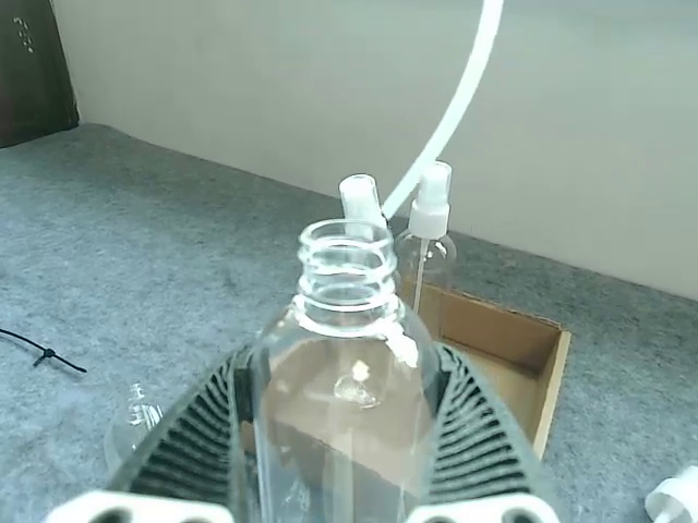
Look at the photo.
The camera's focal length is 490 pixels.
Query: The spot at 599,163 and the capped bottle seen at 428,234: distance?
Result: 220 millimeters
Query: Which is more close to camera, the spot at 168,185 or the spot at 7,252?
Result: The spot at 7,252
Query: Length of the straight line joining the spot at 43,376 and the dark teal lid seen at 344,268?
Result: Dark teal lid not found
